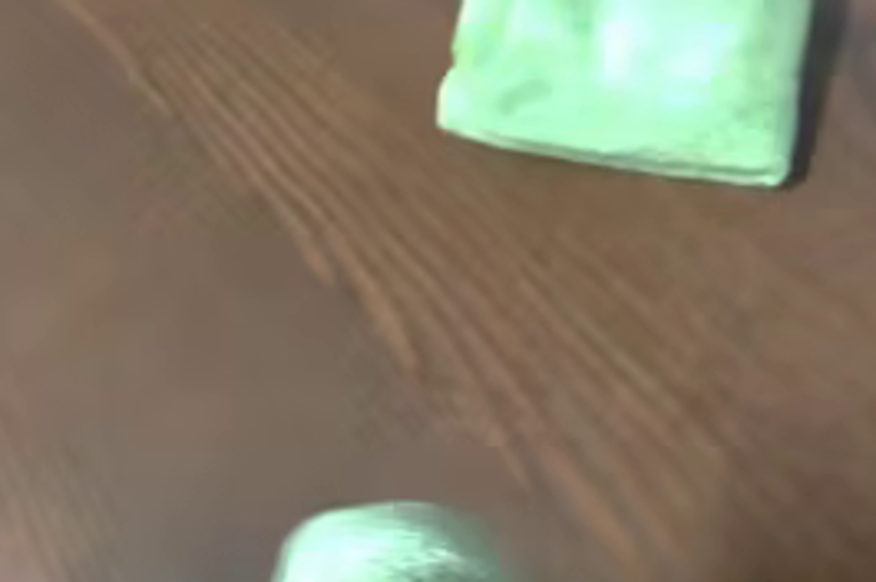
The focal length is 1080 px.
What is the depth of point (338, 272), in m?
0.493
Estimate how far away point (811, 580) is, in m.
0.378
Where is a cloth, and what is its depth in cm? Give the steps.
Location: (639, 28)
Edges: (464, 1), (806, 44)
Apparent span = √((806 - 464)² + (44 - 1)²) = 345 px
Real span ≈ 15.0 cm
Distance from the camera = focal length · real span / apparent span = 1080 · 15.0 / 345 = 47.0 cm
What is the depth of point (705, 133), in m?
0.443
